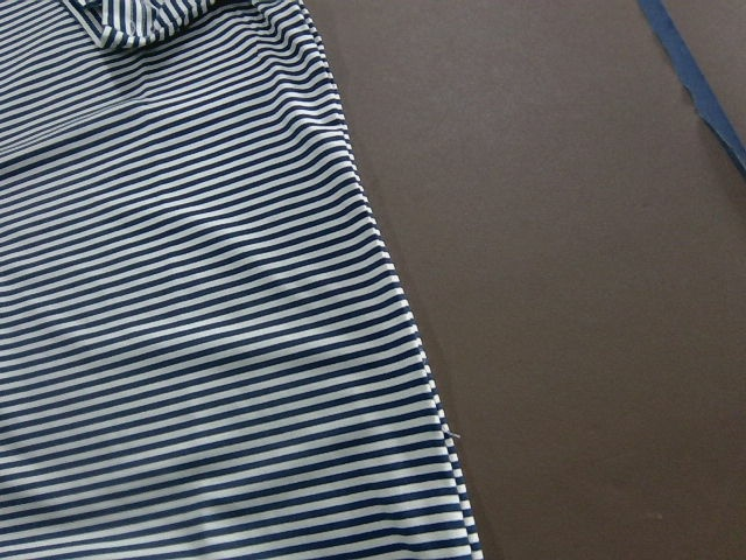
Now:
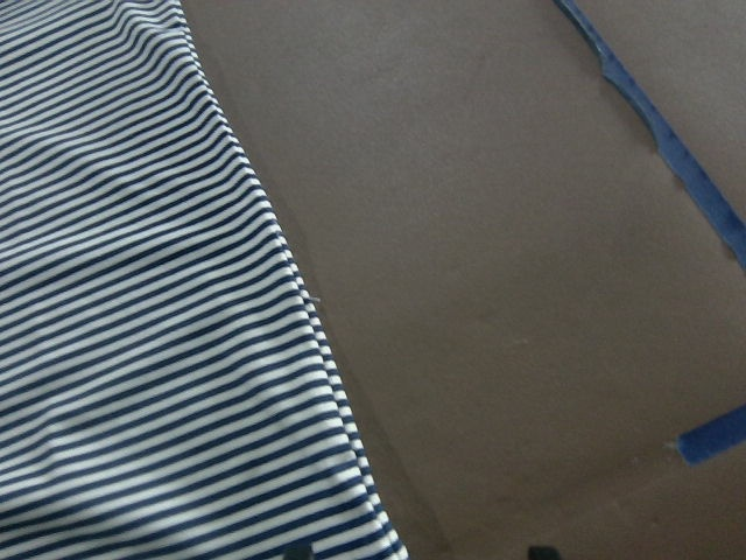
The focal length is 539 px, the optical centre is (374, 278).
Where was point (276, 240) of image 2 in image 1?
[422, 370]
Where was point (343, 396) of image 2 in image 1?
[476, 539]
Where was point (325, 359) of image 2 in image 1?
[461, 499]
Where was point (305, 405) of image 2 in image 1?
[441, 544]
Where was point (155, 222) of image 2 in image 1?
[306, 325]
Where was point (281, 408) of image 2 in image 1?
[417, 541]
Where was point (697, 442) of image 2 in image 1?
out of view
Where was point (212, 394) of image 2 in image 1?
[350, 508]
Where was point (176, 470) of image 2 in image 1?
out of view
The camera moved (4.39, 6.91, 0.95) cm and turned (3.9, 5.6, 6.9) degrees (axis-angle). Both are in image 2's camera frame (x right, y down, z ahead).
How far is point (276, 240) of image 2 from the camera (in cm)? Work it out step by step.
Match in image 1: (422, 370)
Lens distortion: small
With the camera's turn undone = (422, 370) rotated by (-3.9, -5.6, -6.9) degrees = (383, 404)
Parallax in y = 404 - 240 = 164 px
Pixels from centre = 404 - 278 = 126 px
Depth = (focal length * move down - pixels from centre * move ahead) / parallax = (539 * 6.91 - 126 * 0.95) / 164 = (3724.49 - 119.7) / 164 = 3604.79 / 164 = 22.0 cm
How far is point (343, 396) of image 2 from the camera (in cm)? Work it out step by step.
Match in image 1: (476, 539)
Lens distortion: small
With the camera's turn undone = (476, 539) rotated by (-3.9, -5.6, -6.9) degrees = (458, 570)
Parallax in y = 570 - 396 = 174 px
Pixels from centre = 570 - 278 = 292 px
Depth = (focal length * move down - pixels from centre * move ahead) / parallax = (539 * 6.91 - 292 * 0.95) / 174 = (3724.49 - 277.4) / 174 = 3447.09 / 174 = 19.8 cm
